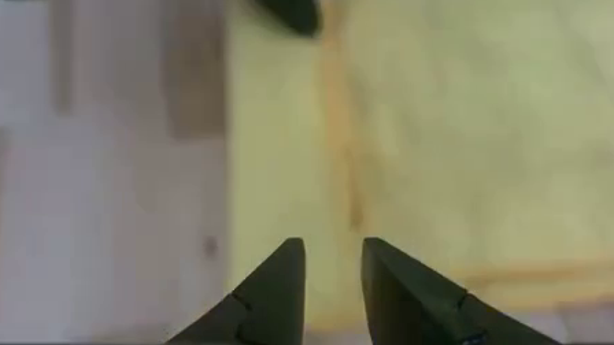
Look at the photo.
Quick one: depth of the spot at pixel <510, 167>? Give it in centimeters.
18.5 cm

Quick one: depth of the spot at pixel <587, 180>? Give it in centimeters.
18.3 cm

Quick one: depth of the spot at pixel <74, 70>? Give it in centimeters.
21.0 cm

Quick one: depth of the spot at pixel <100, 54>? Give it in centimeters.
21.4 cm

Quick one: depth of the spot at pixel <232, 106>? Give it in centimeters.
20.0 cm

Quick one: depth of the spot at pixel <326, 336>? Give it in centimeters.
16.0 cm

